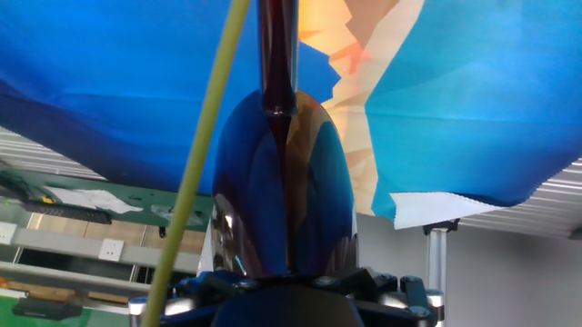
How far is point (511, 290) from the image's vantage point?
0.81 m

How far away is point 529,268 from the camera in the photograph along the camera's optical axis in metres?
0.83

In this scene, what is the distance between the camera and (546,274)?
835 millimetres

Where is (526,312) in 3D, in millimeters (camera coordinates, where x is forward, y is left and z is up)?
(806, -456, -299)

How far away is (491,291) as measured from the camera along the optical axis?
2.627 ft

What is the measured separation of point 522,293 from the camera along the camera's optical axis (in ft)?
2.67

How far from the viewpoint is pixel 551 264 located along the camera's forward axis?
33.35 inches

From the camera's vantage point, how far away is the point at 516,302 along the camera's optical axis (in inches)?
31.67

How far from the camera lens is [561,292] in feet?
2.77

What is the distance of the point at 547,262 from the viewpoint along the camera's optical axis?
0.84 metres
